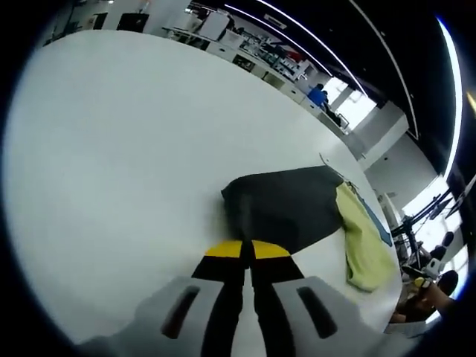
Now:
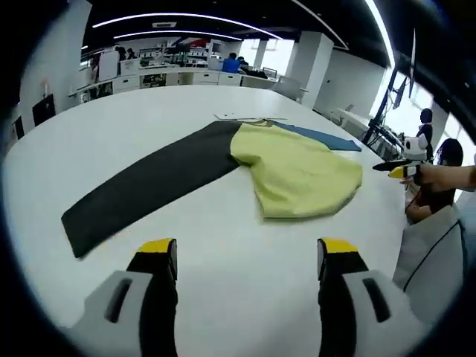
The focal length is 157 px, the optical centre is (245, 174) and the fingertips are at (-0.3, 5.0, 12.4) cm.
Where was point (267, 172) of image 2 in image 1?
[360, 246]
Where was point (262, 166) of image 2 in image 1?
[359, 240]
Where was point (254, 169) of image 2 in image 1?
[351, 236]
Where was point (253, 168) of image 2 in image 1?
[349, 234]
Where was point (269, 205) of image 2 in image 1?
[356, 275]
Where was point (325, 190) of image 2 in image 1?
[375, 275]
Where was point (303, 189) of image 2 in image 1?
[369, 269]
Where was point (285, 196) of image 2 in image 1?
[363, 271]
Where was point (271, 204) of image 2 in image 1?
[356, 274]
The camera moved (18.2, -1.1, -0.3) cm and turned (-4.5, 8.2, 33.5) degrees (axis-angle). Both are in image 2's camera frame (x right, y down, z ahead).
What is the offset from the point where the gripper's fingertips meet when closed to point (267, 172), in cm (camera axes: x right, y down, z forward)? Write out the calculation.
Match in image 1: (360, 246)
Lens distortion: too large to triangulate
Estimated depth ~ 25.0 cm
Right of the camera = (x - centre x) * depth / focal length = (267 - 245) * 25.0 / 157 = 3.5 cm
Down from the camera = (y - centre y) * depth / focal length = (172 - 174) * 25.0 / 157 = -0.3 cm
From the fingertips = (right, down, depth) - fingertips = (3.5, -0.3, 25.0) - (-0.3, 5.0, 12.4) = (3.8, -5.3, 12.6) cm
Would closing now pinch that exact spot? no
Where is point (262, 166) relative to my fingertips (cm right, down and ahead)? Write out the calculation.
Match in image 1: (359, 240)
Lens distortion: too large to triangulate
Estimated depth ~ 25.4 cm
Right of the camera = (x - centre x) * depth / focal length = (262 - 245) * 25.4 / 157 = 2.8 cm
Down from the camera = (y - centre y) * depth / focal length = (166 - 174) * 25.4 / 157 = -1.3 cm
From the fingertips = (right, down, depth) - fingertips = (2.8, -1.3, 25.4) - (-0.3, 5.0, 12.4) = (3.1, -6.3, 13.0) cm
Would closing now pinch that exact spot? no
